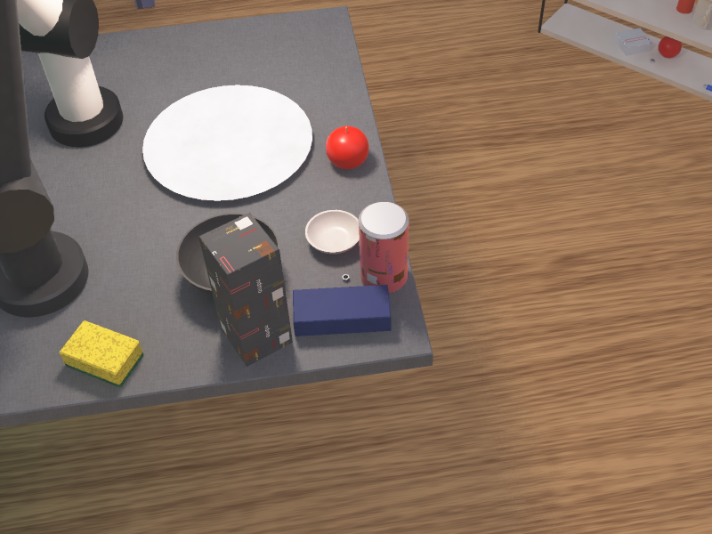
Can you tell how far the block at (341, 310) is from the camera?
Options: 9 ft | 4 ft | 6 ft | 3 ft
4 ft
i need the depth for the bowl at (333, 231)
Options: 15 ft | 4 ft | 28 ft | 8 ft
4 ft
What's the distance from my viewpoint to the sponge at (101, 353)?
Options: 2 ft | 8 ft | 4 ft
4 ft
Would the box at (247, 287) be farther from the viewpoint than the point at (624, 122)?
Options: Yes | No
No
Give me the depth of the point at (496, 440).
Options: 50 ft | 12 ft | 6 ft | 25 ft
6 ft
